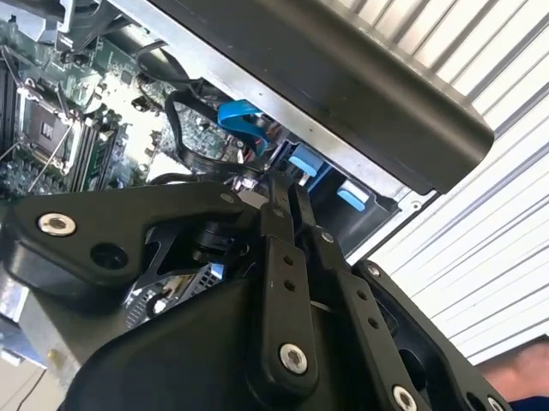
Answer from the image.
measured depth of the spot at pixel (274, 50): 14.3 cm
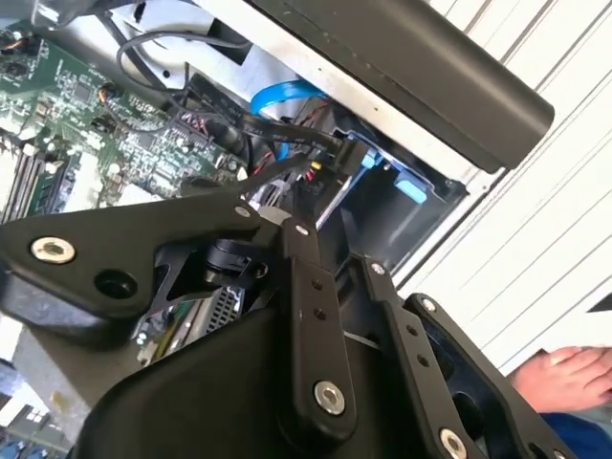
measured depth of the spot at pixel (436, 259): 38.3 cm
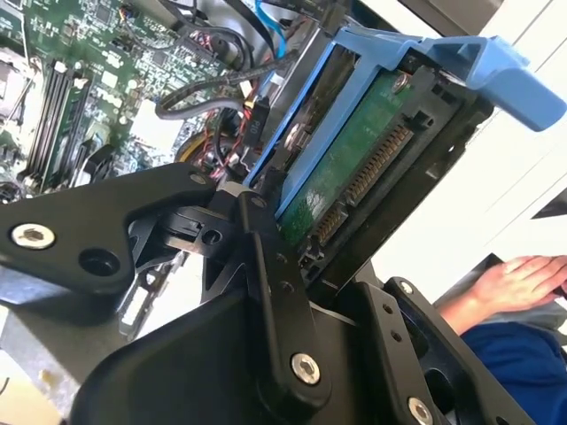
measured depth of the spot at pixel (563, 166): 40.1 cm
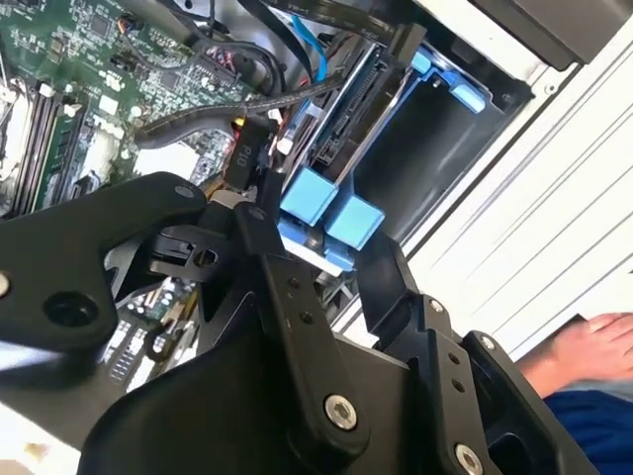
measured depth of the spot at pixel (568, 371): 58.7 cm
